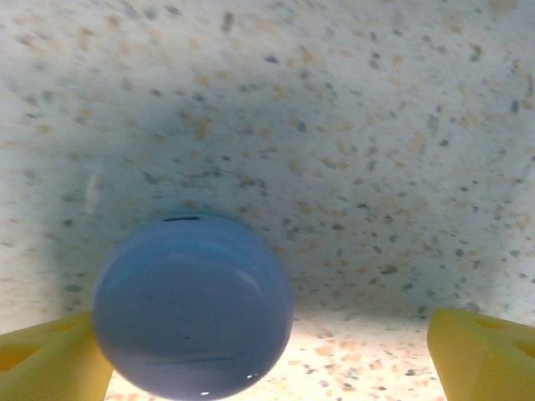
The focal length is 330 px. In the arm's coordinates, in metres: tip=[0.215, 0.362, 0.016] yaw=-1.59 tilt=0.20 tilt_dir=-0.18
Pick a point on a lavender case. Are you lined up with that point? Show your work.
Lavender case: pixel (193, 305)
Where the gripper would land: (273, 325)
Offset right in the picture ~ -0.018 m
Offset up in the picture ~ 0.017 m
Picture right, in the arm's axes = (cos(yaw), sin(yaw)) = (cos(-1.59), sin(-1.59)) = (-0.019, -1.000)
Picture up, in the arm's axes = (-sin(yaw), cos(yaw)) = (1.000, -0.019)
Move = offset right * picture right + offset up * picture up = -0.018 * (-0.019, -1.000) + 0.017 * (1.000, -0.019) = (0.017, 0.018) m
Goal = tip + move = (0.215, 0.362) + (0.017, 0.018) = (0.232, 0.380) m
Length of the move = sqrt(0.017**2 + 0.018**2) = 0.025 m
Lined up (within 0.02 m)? 0.025 >= 0.02, so no
